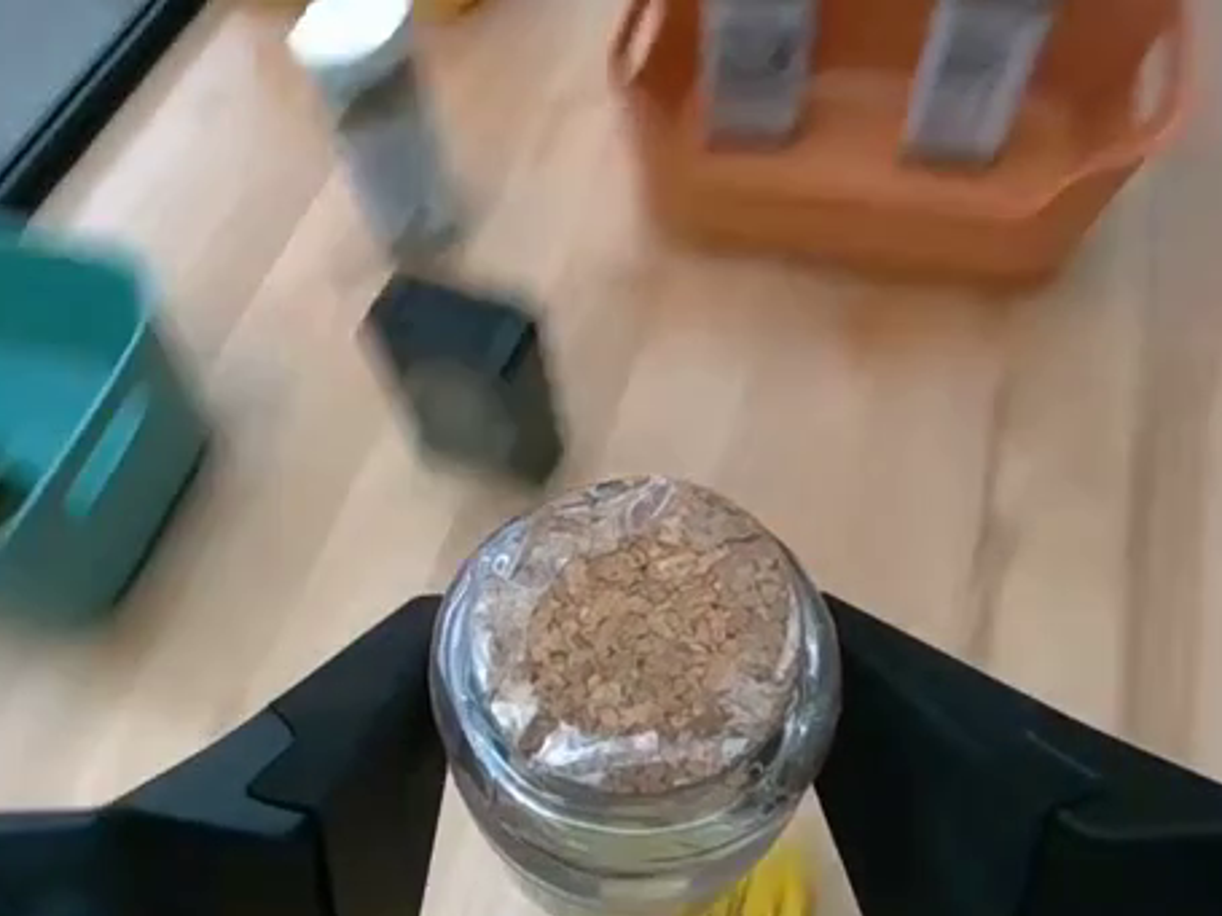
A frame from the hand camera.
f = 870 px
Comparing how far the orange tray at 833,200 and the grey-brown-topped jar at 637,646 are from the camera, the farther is the orange tray.
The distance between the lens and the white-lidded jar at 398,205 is 38.6 cm.
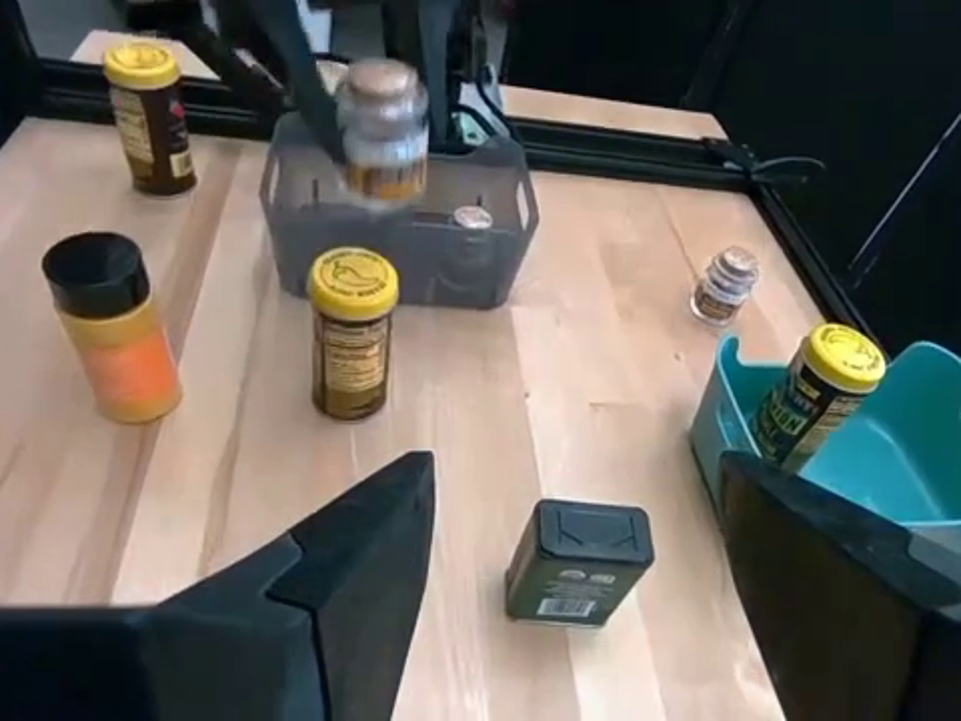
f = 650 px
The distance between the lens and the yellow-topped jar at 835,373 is 38.3 cm.
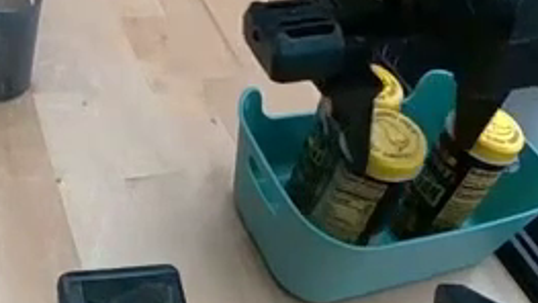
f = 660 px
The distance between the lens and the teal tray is 39.4 cm.
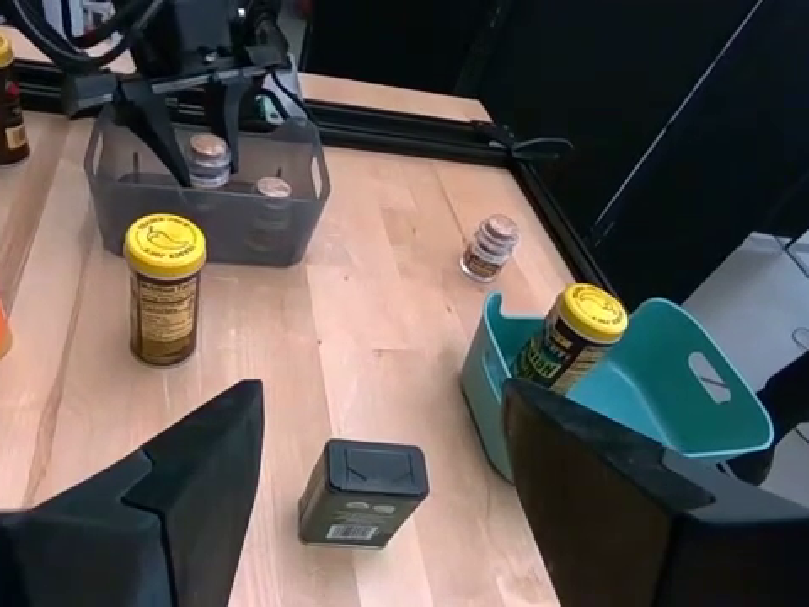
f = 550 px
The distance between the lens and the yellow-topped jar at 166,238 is 33.8 cm.
